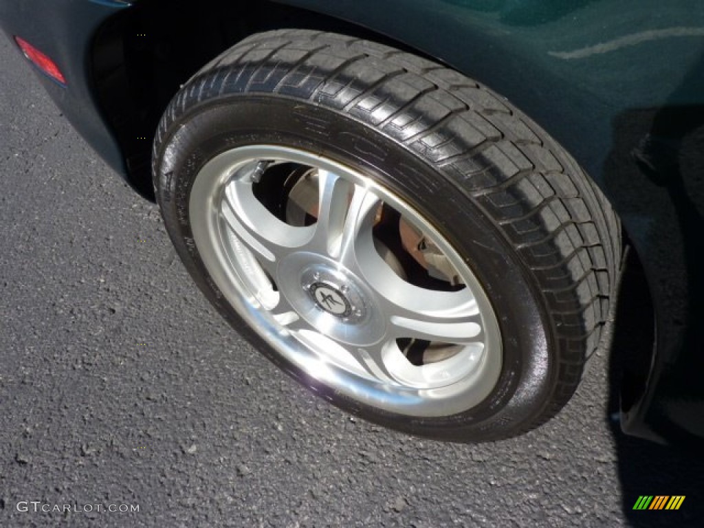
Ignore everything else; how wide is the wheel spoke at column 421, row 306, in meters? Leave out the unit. 0.06
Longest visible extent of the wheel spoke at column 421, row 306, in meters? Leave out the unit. 0.15
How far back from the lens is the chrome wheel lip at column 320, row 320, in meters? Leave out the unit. 1.32
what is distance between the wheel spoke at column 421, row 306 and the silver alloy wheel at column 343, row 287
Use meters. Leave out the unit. 0.10
